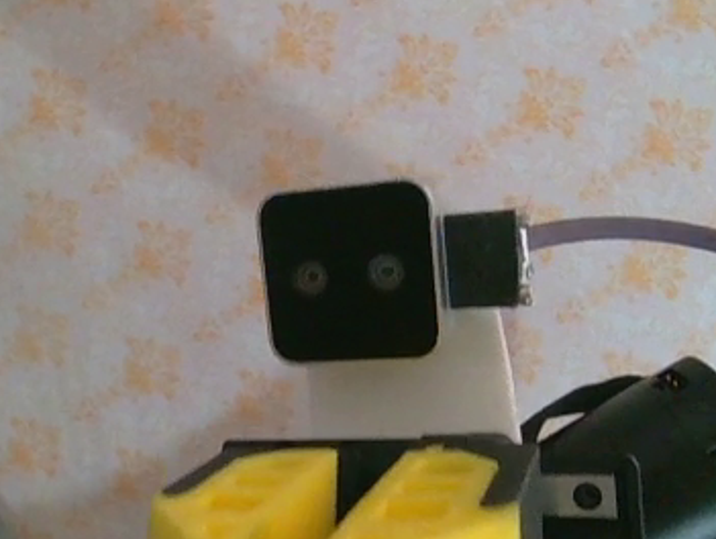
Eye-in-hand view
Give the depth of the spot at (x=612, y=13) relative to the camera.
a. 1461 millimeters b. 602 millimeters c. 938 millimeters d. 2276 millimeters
b
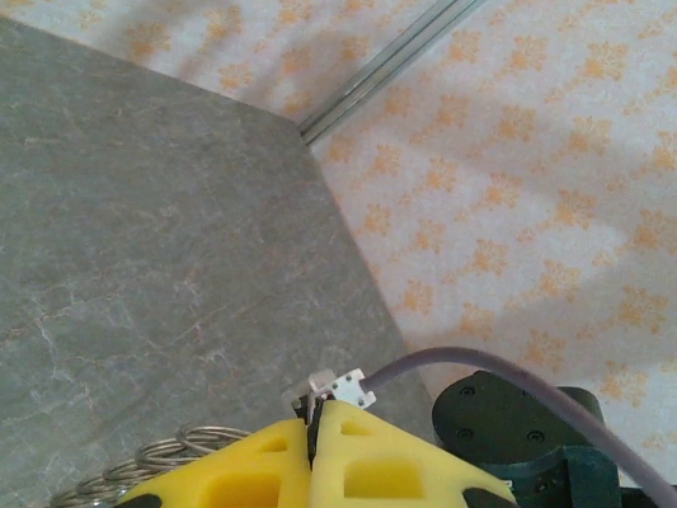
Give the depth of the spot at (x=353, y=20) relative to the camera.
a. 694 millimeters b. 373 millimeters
a
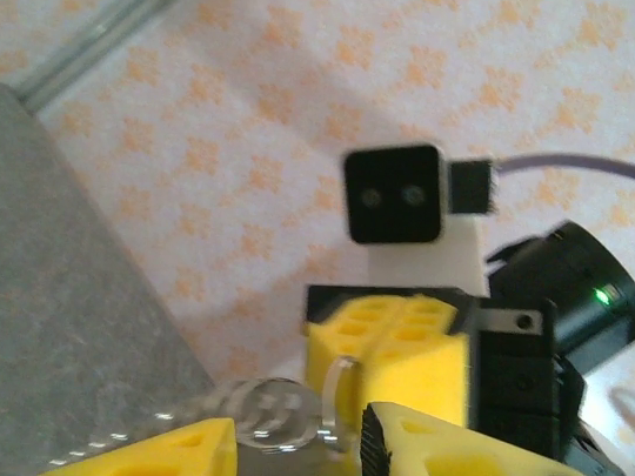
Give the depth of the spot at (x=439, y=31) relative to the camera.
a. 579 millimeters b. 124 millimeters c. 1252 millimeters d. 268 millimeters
a
